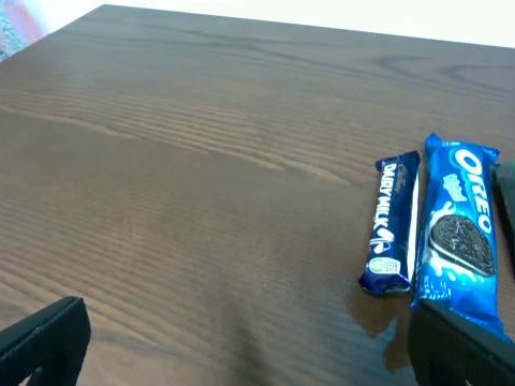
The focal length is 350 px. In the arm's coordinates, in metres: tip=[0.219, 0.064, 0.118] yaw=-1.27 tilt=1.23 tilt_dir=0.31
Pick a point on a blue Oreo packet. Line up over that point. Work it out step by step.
Blue Oreo packet: pixel (458, 250)
Where the gripper would land: below the picture
Error right in the picture ≈ 0.130 m
Error up in the picture ≈ 0.081 m
Picture right, in the arm's axes = (cos(yaw), sin(yaw)) = (cos(-1.27), sin(-1.27)) = (0.296, -0.955)
Picture up, in the arm's axes = (-sin(yaw), cos(yaw)) = (0.955, 0.296)
Move = error right × picture right + error up × picture up = 0.130 × (0.296, -0.955) + 0.081 × (0.955, 0.296) = (0.116, -0.100) m
Target = tip + move = (0.219, 0.064) + (0.116, -0.100) = (0.335, -0.036) m
Length of the move = √(0.116² + (-0.100)²) = 0.153 m
Already lined up (within 0.02 m)? 0.153 ≥ 0.02, so no
